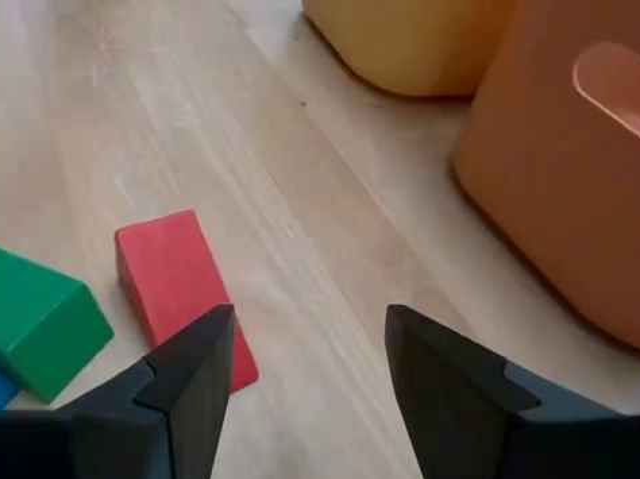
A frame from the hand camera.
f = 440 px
Q: If the image were rotated 180 degrees, which side of the green block at (24, 311) would the red block at (172, 281) be on, left or right?
A: Left.
Q: Would an arrow drawn from the gripper pointing toward the red block at (172, 281) aim to the left or right?
A: Left.
Q: Which direction, right or left, would you tug the green block at (24, 311) to get it nearer the middle of the image?
A: Right.
